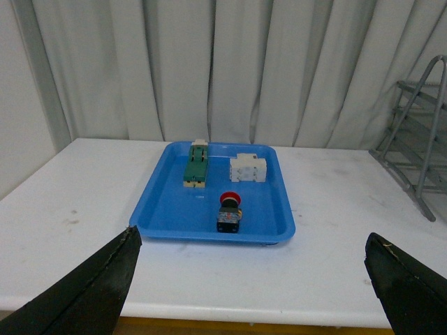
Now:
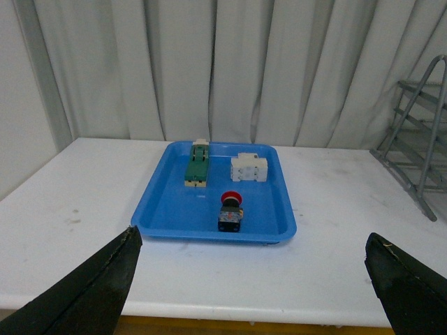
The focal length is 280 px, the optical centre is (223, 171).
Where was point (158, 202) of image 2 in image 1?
[157, 202]
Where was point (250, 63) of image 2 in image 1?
[249, 63]
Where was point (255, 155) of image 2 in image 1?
[255, 156]
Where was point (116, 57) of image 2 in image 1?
[115, 58]
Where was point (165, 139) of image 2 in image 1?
[164, 139]
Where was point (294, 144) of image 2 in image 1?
[293, 145]
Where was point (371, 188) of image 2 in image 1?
[371, 188]
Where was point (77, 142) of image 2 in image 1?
[76, 142]
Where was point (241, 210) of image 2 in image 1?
[240, 211]
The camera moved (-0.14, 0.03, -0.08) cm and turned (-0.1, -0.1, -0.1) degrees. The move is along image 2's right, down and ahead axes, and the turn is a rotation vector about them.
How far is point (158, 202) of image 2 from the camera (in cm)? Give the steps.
Same point in image 1: (157, 202)
Lens distortion: small
With the camera's turn undone = (157, 202) rotated by (0.1, 0.1, 0.1) degrees = (157, 201)
Disparity in x = 157 - 158 = -1 px, too small to triangulate
Depth ≈ 53.3 cm
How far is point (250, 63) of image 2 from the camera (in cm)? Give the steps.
Same point in image 1: (249, 63)
Lens distortion: small
With the camera's turn undone = (249, 63) rotated by (0.1, 0.1, 0.1) degrees = (250, 62)
Disparity in y = 62 - 63 = -1 px, too small to triangulate
Depth ≈ 61.2 cm
